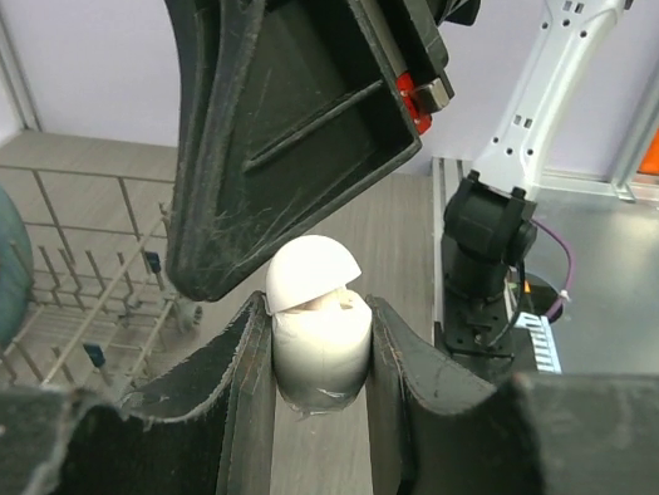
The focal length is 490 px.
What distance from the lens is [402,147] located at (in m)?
0.151

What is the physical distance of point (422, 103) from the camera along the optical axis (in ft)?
0.508

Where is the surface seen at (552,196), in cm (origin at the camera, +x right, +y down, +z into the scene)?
(34.2, -7.8, 74.9)

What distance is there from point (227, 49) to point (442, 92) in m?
0.067

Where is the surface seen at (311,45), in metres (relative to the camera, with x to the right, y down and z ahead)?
(-0.005, -0.058, 0.140)

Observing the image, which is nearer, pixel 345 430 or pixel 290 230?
pixel 290 230

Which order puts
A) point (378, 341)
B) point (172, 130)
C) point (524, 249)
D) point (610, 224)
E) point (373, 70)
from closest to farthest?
point (378, 341) → point (373, 70) → point (524, 249) → point (610, 224) → point (172, 130)

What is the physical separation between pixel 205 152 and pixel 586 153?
0.785 meters

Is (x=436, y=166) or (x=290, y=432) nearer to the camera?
(x=290, y=432)

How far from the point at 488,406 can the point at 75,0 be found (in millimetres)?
898

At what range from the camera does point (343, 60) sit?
0.143 m

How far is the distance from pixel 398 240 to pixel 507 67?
12.18 inches

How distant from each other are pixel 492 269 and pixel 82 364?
1.398ft

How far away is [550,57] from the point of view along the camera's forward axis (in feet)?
1.406

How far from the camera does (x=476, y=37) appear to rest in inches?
27.17

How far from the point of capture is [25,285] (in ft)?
1.533

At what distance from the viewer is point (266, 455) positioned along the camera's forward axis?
0.381ft

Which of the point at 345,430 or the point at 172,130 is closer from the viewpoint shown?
the point at 345,430

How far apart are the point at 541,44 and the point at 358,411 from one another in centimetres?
37.1

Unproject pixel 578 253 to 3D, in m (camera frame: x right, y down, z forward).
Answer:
(0.328, 0.007, 0.646)

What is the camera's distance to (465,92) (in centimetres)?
74.3

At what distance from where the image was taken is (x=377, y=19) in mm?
145

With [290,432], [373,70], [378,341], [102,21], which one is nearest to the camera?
[378,341]
